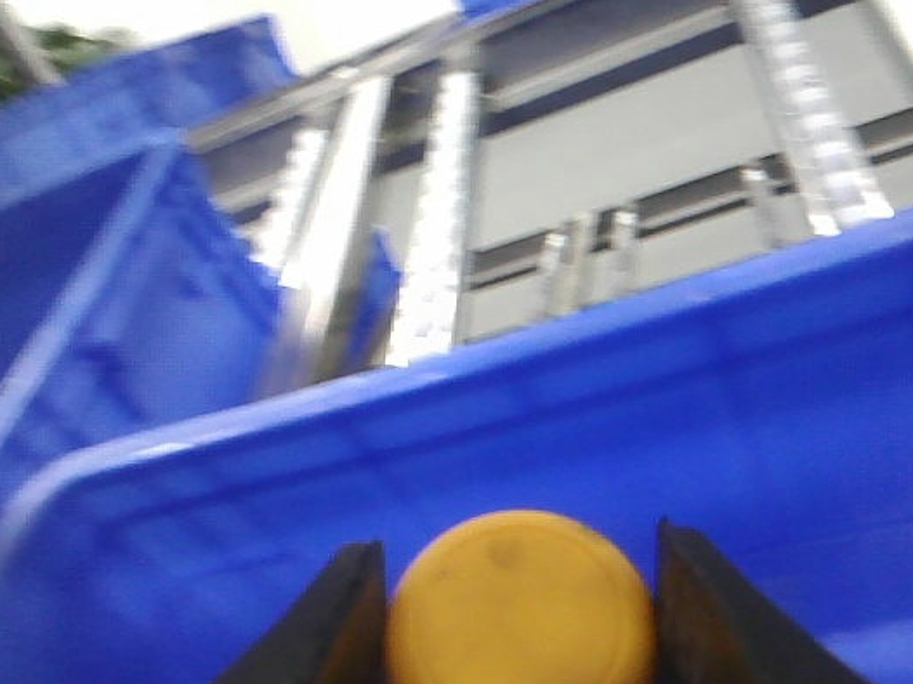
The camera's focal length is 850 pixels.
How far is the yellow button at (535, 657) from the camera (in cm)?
10.7
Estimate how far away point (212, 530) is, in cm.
35.9
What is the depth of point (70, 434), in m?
0.431
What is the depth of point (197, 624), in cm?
39.4
